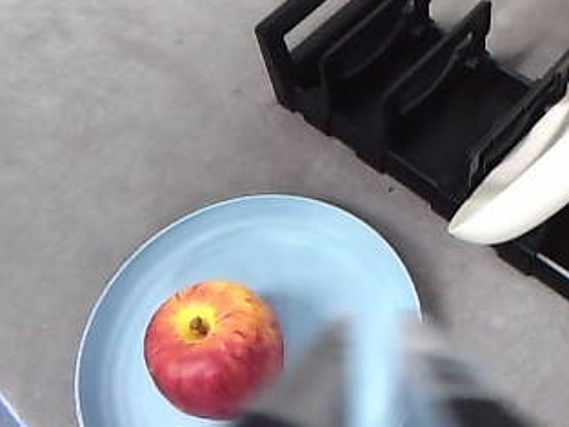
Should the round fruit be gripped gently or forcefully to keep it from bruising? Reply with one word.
Gently
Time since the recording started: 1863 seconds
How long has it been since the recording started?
It has been 1863 seconds since the recording started.
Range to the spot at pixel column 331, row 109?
Maybe 0.547 m.
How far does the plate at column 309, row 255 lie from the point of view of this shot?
Depth: 0.517 m.
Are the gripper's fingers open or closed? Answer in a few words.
The gripper is open.
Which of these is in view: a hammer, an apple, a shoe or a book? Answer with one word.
Apple
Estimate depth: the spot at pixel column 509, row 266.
Somewhere near 0.494 m.
